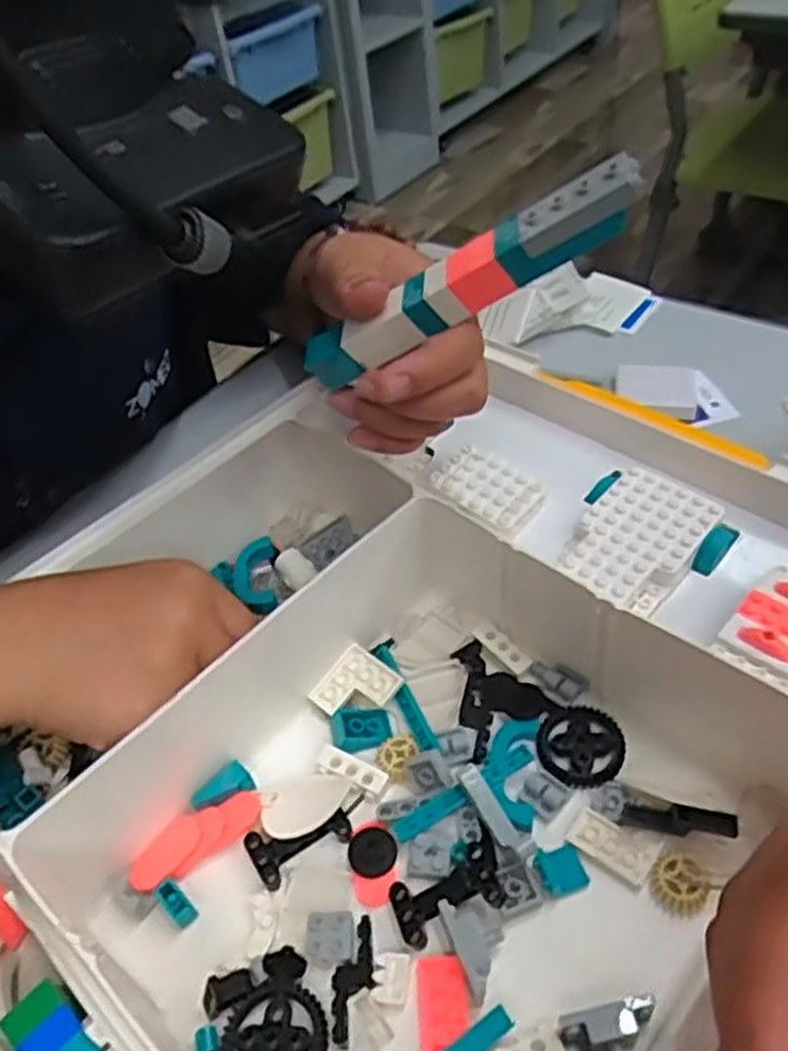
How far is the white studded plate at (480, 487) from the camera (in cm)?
37.4
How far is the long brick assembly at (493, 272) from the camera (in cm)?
28.1
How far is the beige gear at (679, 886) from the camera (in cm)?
29.8
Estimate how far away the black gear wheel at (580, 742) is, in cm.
34.2
